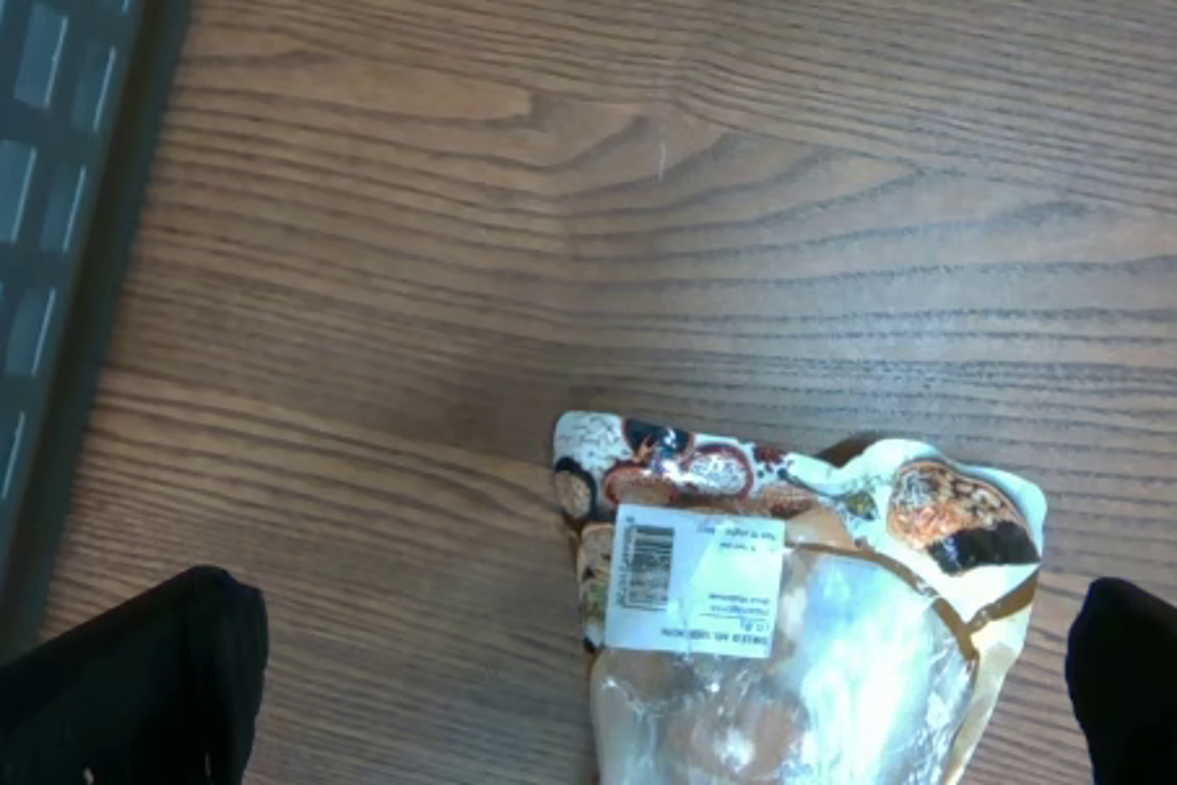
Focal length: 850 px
(1) gripper aperture needed for the white label?
(a) 32 cm
(b) 9 cm
(c) 5 cm
(d) 17 cm
Solution: (c)
(2) What is the distance between the camera and the packet?
(a) 12 cm
(b) 25 cm
Solution: (b)
